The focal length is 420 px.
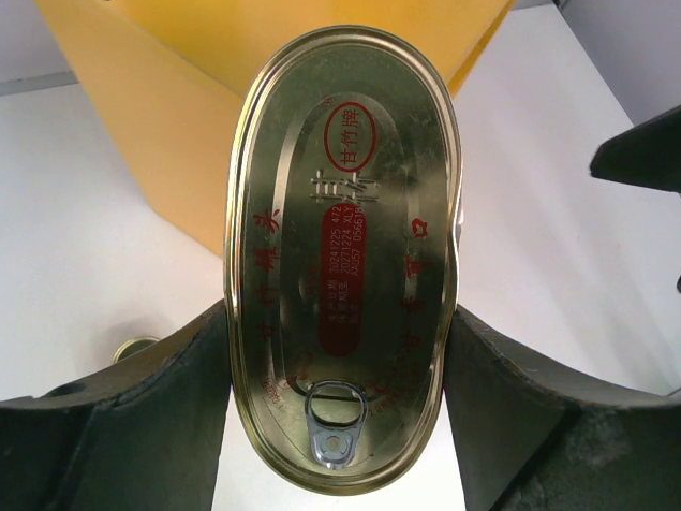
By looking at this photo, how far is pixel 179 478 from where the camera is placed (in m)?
0.091

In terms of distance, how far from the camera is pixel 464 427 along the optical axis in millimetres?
113

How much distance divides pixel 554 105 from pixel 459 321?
0.763m

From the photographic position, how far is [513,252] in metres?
0.619

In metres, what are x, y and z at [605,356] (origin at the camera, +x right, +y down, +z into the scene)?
(0.380, 0.145, 0.589)

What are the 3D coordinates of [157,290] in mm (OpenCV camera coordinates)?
(-226, 43, 514)

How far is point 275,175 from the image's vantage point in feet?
0.404

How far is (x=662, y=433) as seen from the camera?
47mm

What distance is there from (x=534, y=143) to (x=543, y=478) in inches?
28.64

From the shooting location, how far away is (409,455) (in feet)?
0.437

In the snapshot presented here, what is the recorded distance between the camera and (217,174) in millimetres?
320

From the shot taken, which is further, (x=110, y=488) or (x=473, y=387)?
(x=473, y=387)

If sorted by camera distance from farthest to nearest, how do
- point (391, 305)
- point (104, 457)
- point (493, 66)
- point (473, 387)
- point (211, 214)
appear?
point (493, 66) → point (211, 214) → point (391, 305) → point (473, 387) → point (104, 457)

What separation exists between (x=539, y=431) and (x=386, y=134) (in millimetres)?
83

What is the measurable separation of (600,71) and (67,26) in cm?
91.2

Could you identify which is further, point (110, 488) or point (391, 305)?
point (391, 305)

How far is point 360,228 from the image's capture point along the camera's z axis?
0.408 feet

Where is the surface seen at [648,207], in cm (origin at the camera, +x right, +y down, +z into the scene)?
(52.1, -8.1, 69.5)

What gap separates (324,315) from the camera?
0.427 ft

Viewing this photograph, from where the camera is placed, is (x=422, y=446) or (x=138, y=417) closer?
(x=138, y=417)

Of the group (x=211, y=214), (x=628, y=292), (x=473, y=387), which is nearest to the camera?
(x=473, y=387)

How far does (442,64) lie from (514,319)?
0.433 m

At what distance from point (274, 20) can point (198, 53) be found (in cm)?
4.9
